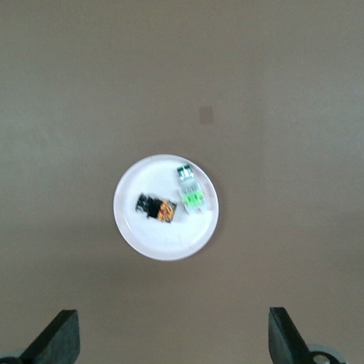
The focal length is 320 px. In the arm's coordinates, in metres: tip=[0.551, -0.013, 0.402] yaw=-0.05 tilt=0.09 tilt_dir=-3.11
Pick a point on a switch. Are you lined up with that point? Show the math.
Switch: pixel (156, 208)
Spot straight below the gripper: (212, 207)
Gap right in the image ≈ -0.099 m
Gap up in the image ≈ -0.003 m
Image right, in the arm's axes = (cos(yaw), sin(yaw)) = (cos(-0.05), sin(-0.05)) = (0.999, -0.050)
Image up, in the arm's axes = (-sin(yaw), cos(yaw)) = (0.050, 0.999)
Move = gap right * image right + gap up * image up = -0.099 * (0.999, -0.050) + (-0.003) * (0.050, 0.999) = (-0.099, 0.002) m
Goal = tip + move = (0.551, -0.013) + (-0.099, 0.002) = (0.452, -0.011) m
Length of the move = sqrt((-0.099)^2 + 0.002^2) = 0.099 m
Lined up (within 0.02 m)? 0.099 >= 0.02, so no
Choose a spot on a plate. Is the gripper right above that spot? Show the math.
Plate: pixel (162, 239)
Spot straight below the gripper: (212, 207)
Gap right in the image ≈ -0.091 m
Gap up in the image ≈ -0.059 m
Image right, in the arm's axes = (cos(yaw), sin(yaw)) = (cos(-0.05), sin(-0.05)) = (0.999, -0.050)
Image up, in the arm's axes = (-sin(yaw), cos(yaw)) = (0.050, 0.999)
Move = gap right * image right + gap up * image up = -0.091 * (0.999, -0.050) + (-0.059) * (0.050, 0.999) = (-0.094, -0.054) m
Goal = tip + move = (0.551, -0.013) + (-0.094, -0.054) = (0.457, -0.067) m
Length of the move = sqrt((-0.094)^2 + (-0.054)^2) = 0.108 m
Lined up (within 0.02 m)? 0.108 >= 0.02, so no
